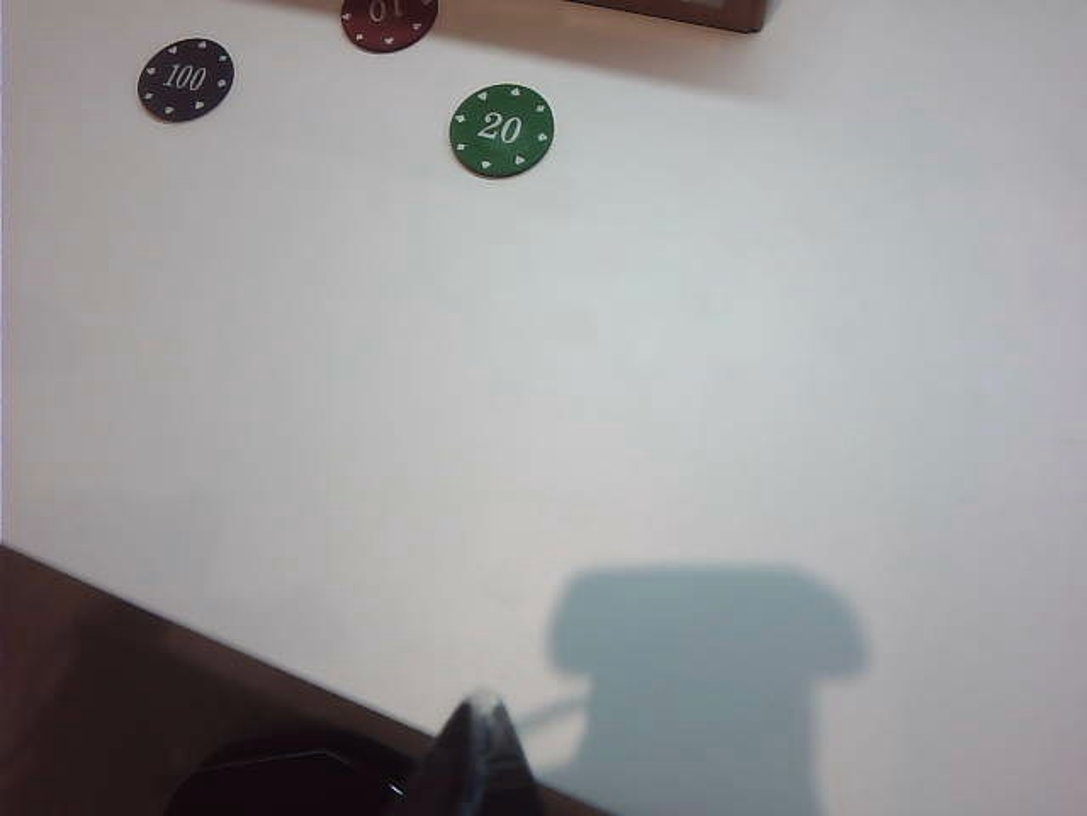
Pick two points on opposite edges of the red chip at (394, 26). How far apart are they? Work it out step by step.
True span ≈ 3.5 cm
Edge pixels: (343, 26), (430, 26)
Apparent span = 430 - 343 = 87 px
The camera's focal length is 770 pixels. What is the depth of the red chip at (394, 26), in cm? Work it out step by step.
Depth = focal length · true span / apparent span = 770 · 3.5 / 87 = 31.0 cm
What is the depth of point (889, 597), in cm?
22.2
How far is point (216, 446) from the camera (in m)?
0.258
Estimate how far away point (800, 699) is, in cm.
21.6
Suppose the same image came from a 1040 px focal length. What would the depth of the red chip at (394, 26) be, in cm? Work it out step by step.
Depth = focal length · true span / apparent span = 1040 · 3.5 / 87 = 41.8 cm
